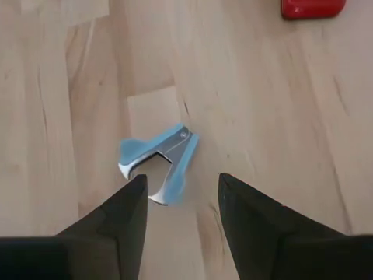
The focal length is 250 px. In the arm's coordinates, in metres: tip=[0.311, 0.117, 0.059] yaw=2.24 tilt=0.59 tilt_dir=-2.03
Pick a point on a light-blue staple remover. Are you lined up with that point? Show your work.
Light-blue staple remover: at (172, 145)
Spot straight below the gripper: (204, 184)
Gap right in the image ~ -0.019 m
Gap up in the image ~ 0.026 m
Image right, in the arm's axes = (cos(yaw), sin(yaw)) = (cos(2.24), sin(2.24)) = (-0.620, 0.784)
Image up, in the arm's axes = (-sin(yaw), cos(yaw)) = (-0.784, -0.620)
Move = gap right * image right + gap up * image up = -0.019 * (-0.620, 0.784) + 0.026 * (-0.784, -0.620) = (-0.009, -0.031) m
New position = tip + move = (0.311, 0.117) + (-0.009, -0.031) = (0.302, 0.086) m
Length of the move = sqrt((-0.009)**2 + (-0.031)**2) = 0.032 m
Lined up (within 0.02 m)? 0.032 >= 0.02, so no
